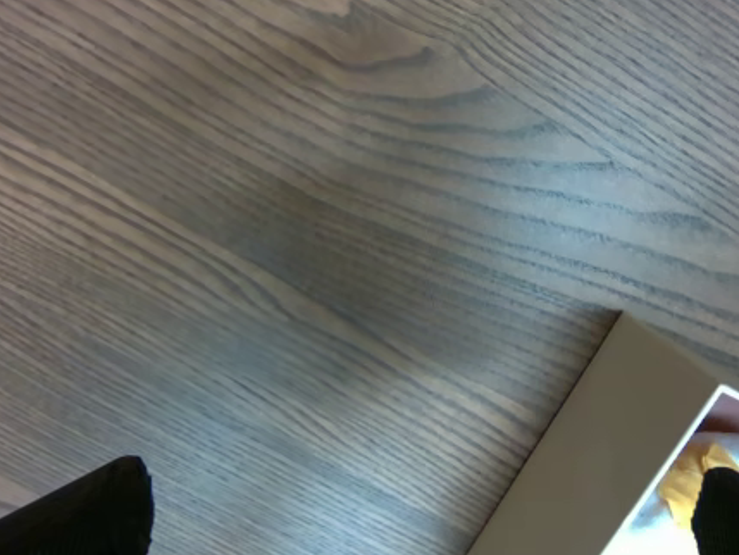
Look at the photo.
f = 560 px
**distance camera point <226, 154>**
256 millimetres.

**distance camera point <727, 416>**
251 millimetres.

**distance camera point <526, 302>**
254 millimetres.

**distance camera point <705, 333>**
248 millimetres.

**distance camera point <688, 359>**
183 millimetres.

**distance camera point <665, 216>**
241 millimetres.

